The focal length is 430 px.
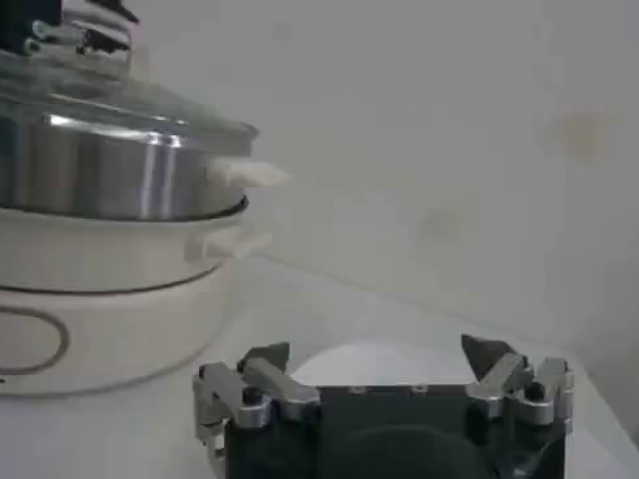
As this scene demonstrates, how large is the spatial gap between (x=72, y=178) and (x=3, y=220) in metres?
0.05

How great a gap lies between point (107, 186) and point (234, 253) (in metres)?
0.10

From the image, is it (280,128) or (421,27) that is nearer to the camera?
(421,27)

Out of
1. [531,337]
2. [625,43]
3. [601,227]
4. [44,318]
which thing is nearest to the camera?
[44,318]

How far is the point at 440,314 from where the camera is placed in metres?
0.66

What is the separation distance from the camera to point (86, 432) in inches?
12.36

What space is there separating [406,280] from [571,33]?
41.7 cm

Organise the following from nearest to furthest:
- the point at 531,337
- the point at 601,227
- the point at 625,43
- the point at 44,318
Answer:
the point at 44,318, the point at 625,43, the point at 601,227, the point at 531,337

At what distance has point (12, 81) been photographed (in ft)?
0.89

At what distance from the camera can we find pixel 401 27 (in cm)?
59.4

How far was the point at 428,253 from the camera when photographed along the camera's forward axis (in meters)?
0.66

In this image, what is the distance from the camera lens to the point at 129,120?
291mm

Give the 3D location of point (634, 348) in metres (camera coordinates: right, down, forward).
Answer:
(0.487, 0.168, 0.605)

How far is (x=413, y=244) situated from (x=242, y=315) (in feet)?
0.94

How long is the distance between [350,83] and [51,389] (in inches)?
20.42

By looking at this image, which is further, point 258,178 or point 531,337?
point 531,337

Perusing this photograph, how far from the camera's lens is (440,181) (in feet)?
2.05

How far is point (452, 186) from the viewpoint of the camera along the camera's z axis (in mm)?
623

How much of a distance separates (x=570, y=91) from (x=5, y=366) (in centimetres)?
67.8

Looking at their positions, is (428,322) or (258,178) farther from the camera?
(428,322)

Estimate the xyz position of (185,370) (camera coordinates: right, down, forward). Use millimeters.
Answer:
(-123, 121, 403)

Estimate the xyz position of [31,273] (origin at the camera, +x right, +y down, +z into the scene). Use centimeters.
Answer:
(-18.9, 2.3, 29.6)

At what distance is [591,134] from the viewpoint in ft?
1.83
